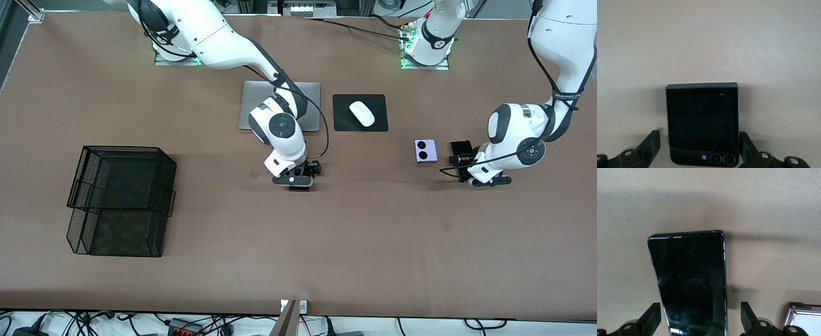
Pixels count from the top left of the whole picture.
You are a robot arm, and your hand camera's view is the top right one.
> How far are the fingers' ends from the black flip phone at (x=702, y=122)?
around 4.0 cm
